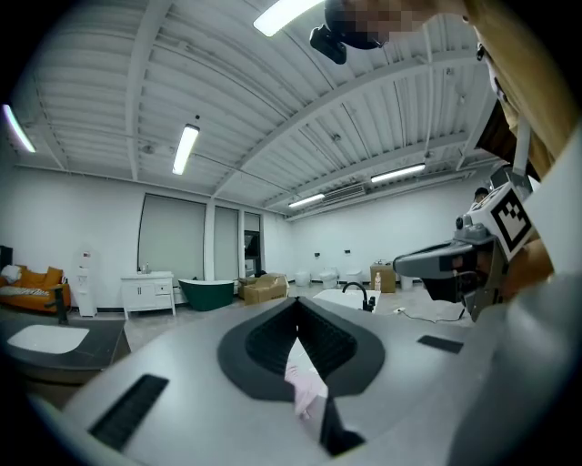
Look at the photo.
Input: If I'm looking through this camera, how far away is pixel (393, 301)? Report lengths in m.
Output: 2.16 metres
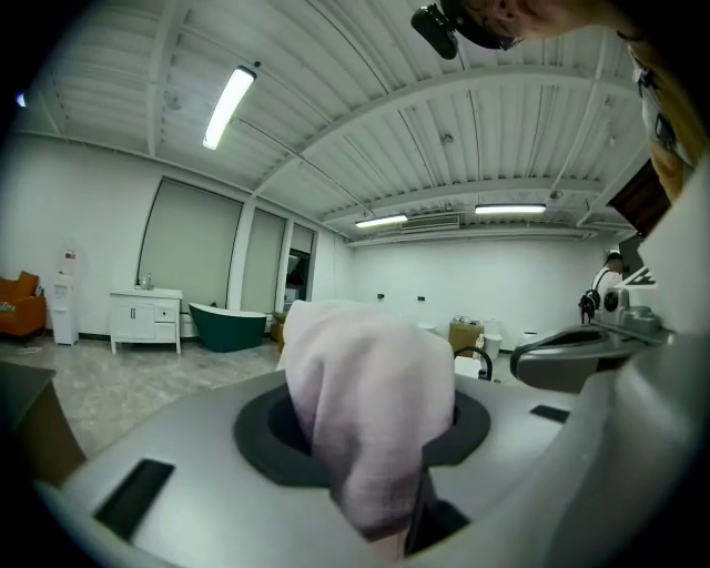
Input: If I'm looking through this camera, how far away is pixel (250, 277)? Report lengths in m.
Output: 2.96 metres
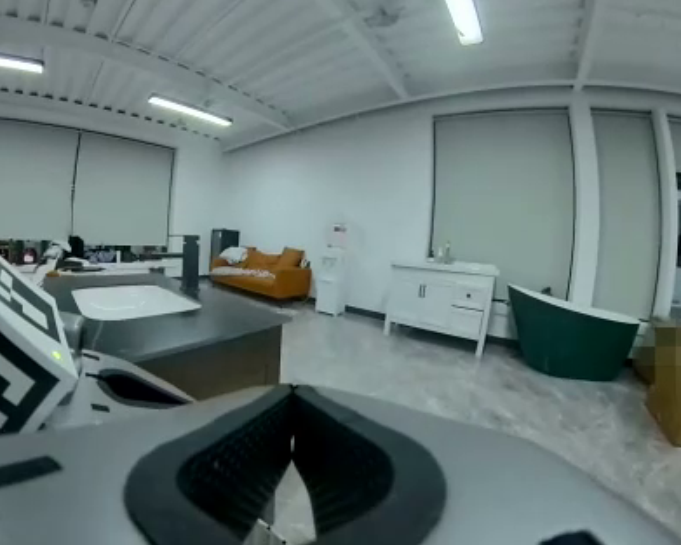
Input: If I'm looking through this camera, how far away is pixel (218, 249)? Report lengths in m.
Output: 4.54 metres
